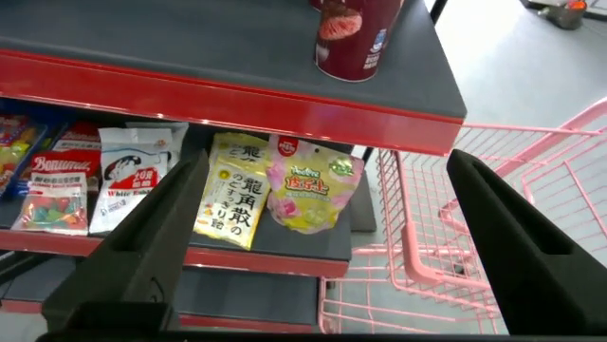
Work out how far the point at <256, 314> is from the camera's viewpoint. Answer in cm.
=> 92.2 centimeters
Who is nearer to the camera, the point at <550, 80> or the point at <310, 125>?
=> The point at <310, 125>
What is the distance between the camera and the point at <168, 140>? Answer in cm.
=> 67.3 centimeters
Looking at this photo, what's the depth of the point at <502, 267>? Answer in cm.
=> 9.0 centimeters
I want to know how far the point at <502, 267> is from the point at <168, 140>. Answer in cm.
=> 68.4 centimeters
